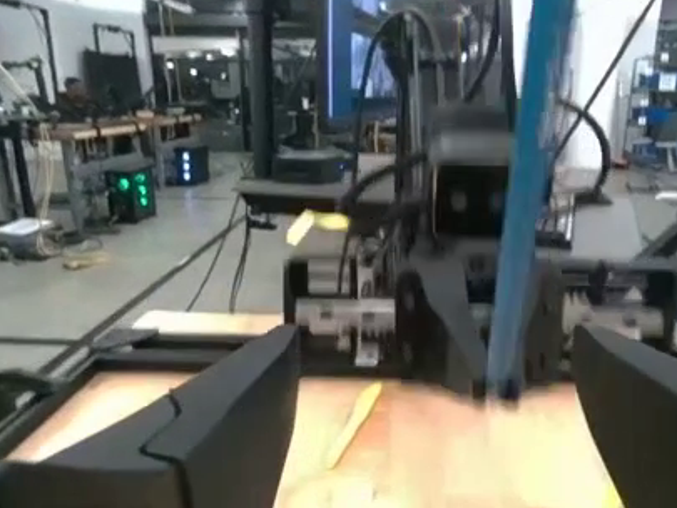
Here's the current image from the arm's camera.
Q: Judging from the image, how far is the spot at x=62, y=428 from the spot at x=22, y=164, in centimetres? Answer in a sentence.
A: The segment joining the spot at x=62, y=428 and the spot at x=22, y=164 has a length of 424.8 cm.
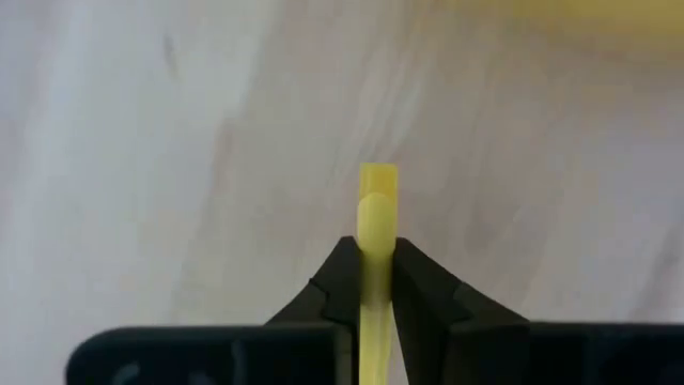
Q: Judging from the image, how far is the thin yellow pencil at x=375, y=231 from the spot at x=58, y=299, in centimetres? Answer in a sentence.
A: The segment joining the thin yellow pencil at x=375, y=231 and the spot at x=58, y=299 has a length of 17.6 cm.
